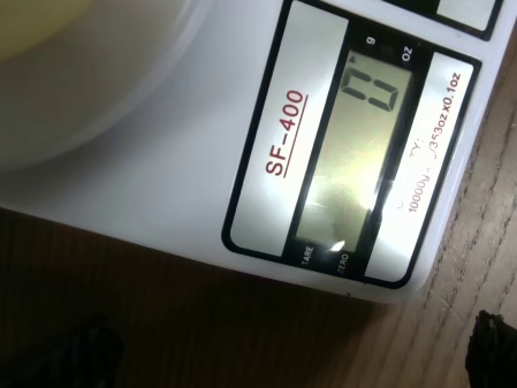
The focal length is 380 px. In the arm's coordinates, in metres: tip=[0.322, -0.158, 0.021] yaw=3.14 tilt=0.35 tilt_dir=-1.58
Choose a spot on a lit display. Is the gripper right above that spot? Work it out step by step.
Lit display: at (370, 173)
Spot straight below the gripper: (295, 298)
Error right in the image: about 0.021 m
Error up in the image: about 0.042 m
Image right, in the arm's axes = (cos(yaw), sin(yaw)) = (cos(3.14), sin(3.14)) = (-1.000, 0.002)
Image up, in the arm's axes = (-sin(yaw), cos(yaw)) = (-0.002, -1.000)
Move = error right * image right + error up * image up = 0.021 * (-1.000, 0.002) + 0.042 * (-0.002, -1.000) = (-0.021, -0.042) m
New position = tip + move = (0.322, -0.158) + (-0.021, -0.042) = (0.301, -0.200) m
Length of the move = sqrt((-0.021)^2 + (-0.042)^2) = 0.047 m
Lined up (within 0.02 m)? 0.047 >= 0.02, so no
